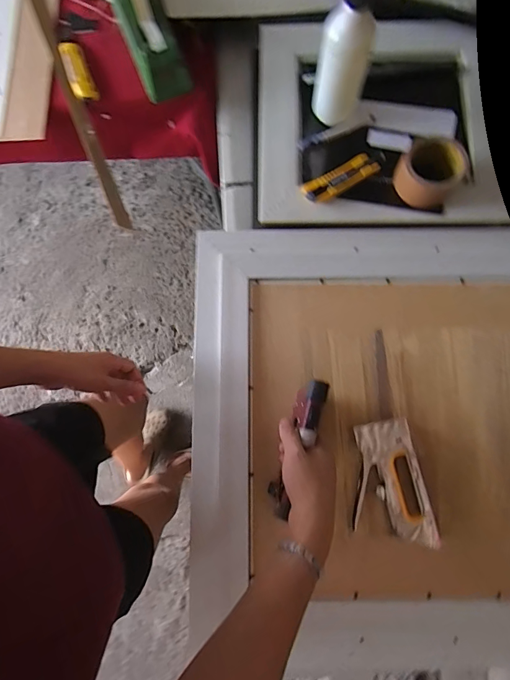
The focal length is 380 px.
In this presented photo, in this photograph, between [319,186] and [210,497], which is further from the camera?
[319,186]

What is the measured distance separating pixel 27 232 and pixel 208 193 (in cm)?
69.9

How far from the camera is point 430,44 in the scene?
65.4 cm

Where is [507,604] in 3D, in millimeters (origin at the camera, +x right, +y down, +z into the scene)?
(340, 357, 509)

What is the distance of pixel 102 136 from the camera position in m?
0.730

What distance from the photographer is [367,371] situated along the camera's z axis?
569mm

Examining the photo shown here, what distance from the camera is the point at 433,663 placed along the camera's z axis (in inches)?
19.89

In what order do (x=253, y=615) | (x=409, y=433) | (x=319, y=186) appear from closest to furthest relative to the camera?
1. (x=253, y=615)
2. (x=409, y=433)
3. (x=319, y=186)

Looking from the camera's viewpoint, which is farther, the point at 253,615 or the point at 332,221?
the point at 332,221

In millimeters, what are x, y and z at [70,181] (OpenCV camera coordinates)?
(-723, -621, 1476)

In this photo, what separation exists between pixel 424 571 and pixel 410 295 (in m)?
0.397

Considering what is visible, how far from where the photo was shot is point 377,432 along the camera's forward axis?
53.2cm

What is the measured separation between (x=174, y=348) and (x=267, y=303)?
2.659 ft

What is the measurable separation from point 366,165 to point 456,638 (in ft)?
2.282

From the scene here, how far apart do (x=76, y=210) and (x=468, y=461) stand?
149.9 centimetres

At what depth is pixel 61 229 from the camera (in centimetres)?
142.2

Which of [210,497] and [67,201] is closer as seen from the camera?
[210,497]

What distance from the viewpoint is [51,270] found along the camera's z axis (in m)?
1.396

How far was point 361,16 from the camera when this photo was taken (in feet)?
1.564

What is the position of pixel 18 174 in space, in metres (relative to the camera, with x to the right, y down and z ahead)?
(-0.915, -0.639, 1.457)

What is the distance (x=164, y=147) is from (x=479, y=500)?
818 millimetres

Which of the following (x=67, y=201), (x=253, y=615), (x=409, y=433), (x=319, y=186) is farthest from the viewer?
(x=67, y=201)

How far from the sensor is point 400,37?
2.149 ft
